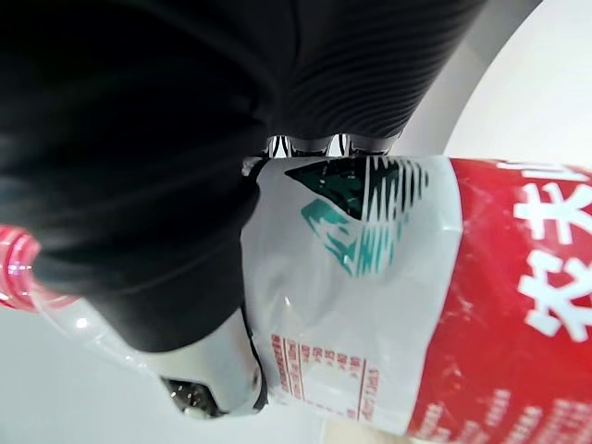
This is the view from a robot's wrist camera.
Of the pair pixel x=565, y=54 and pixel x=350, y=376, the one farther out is pixel x=565, y=54.
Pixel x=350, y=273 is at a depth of 7.0 centimetres.
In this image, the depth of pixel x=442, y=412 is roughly 7.0 centimetres.
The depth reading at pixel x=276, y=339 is 7.7 centimetres.
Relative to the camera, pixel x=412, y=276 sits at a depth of 6.7 centimetres.
